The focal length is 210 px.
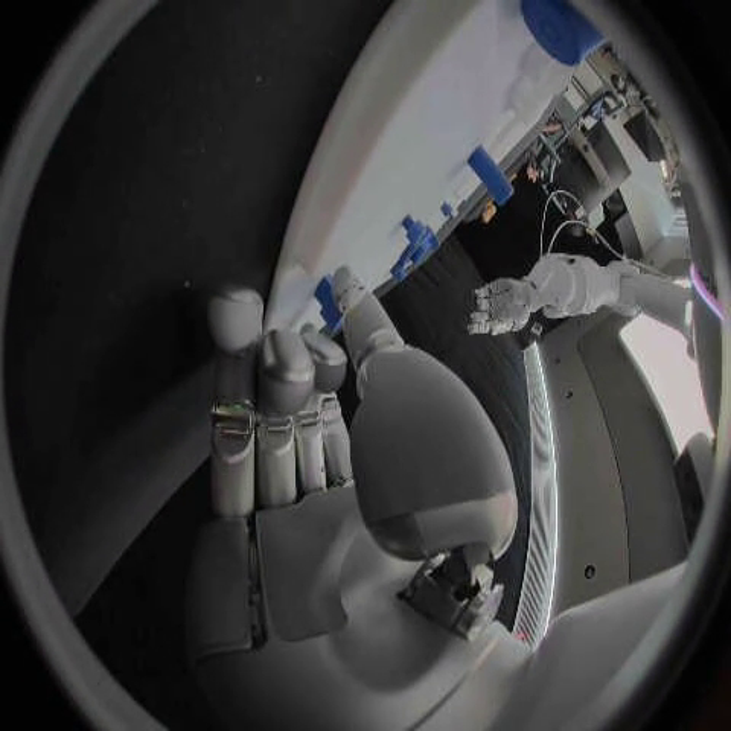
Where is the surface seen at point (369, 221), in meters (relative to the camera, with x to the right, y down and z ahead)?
(0.004, -0.051, 0.083)

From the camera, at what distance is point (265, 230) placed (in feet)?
0.213

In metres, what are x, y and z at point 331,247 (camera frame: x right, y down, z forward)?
(-0.011, -0.036, 0.074)

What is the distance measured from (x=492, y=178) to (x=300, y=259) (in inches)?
5.31

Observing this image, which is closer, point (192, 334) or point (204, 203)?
point (204, 203)

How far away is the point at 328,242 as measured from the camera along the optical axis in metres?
0.069

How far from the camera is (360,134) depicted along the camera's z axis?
0.044 m

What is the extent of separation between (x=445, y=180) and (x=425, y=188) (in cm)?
3.3

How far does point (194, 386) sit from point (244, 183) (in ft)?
0.304

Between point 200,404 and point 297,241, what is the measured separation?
109 mm

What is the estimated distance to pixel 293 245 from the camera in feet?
0.244

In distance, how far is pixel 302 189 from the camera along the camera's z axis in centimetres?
6.0

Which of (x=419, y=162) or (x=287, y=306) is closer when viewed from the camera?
(x=419, y=162)

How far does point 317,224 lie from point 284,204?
14 mm

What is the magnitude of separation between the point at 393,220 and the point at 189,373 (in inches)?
5.01

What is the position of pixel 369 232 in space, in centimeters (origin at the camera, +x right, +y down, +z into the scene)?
(0.5, -5.1, 9.2)

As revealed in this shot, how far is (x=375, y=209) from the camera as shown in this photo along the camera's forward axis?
3.04 inches

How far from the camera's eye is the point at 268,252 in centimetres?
7.5

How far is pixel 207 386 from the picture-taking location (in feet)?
0.348

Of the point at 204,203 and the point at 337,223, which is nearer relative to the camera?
the point at 204,203

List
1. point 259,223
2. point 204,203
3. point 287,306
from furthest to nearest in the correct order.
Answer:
point 287,306 → point 259,223 → point 204,203

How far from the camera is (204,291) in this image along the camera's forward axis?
0.196 feet

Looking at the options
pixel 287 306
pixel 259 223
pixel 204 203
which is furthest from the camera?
pixel 287 306
